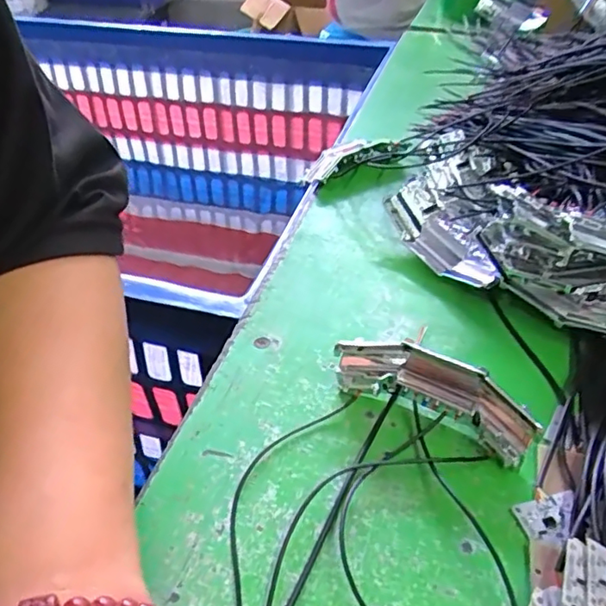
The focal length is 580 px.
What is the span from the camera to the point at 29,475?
0.631 feet

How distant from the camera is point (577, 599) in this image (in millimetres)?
205

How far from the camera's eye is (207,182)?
42.57 inches

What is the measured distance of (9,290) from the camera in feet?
0.77

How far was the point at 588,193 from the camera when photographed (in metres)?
0.33

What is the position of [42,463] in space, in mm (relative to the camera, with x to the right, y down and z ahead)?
(-89, 55, 197)

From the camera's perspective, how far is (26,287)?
237 mm

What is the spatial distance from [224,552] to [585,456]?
6.55 inches

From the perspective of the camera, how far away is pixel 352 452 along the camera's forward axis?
277 mm

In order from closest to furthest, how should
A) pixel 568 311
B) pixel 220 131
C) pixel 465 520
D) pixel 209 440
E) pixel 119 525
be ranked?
1. pixel 119 525
2. pixel 465 520
3. pixel 209 440
4. pixel 568 311
5. pixel 220 131

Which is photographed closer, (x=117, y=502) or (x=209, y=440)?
(x=117, y=502)

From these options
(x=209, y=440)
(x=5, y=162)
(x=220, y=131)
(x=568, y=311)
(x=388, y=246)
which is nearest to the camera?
(x=5, y=162)

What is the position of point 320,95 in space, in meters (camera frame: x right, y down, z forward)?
(0.027, -0.330, 0.935)

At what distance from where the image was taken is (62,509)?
0.19m

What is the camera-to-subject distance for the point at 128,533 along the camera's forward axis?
19.6cm

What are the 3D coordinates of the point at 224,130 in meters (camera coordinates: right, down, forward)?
(-0.136, -0.299, 1.014)

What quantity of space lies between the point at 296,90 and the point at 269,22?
1782mm

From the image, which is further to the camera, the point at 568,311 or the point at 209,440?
the point at 568,311

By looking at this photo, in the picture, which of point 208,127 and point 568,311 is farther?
point 208,127

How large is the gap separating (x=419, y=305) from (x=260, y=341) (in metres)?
0.10

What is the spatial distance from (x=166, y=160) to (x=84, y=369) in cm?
92.5

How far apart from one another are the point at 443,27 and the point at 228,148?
401mm

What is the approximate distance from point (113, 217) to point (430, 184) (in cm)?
22.6
